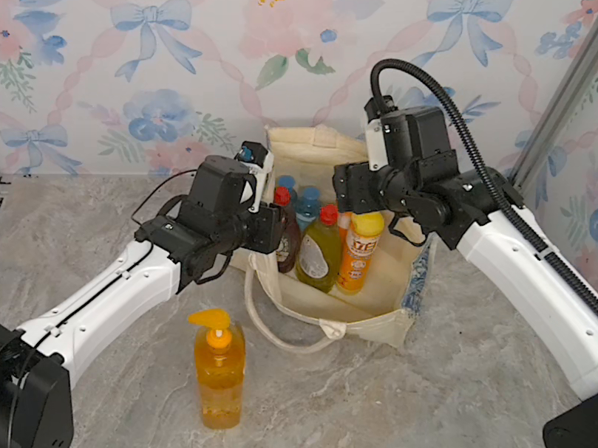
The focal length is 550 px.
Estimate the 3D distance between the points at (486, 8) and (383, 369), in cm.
65.8
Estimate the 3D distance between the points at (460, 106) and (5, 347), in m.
1.012
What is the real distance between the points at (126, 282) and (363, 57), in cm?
72.6
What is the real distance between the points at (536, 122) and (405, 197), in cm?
72.0
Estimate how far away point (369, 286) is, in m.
1.052
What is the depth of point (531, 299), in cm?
50.8
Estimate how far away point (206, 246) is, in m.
0.630
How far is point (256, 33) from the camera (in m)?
1.004
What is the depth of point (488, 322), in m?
1.010
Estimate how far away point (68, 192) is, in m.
1.218
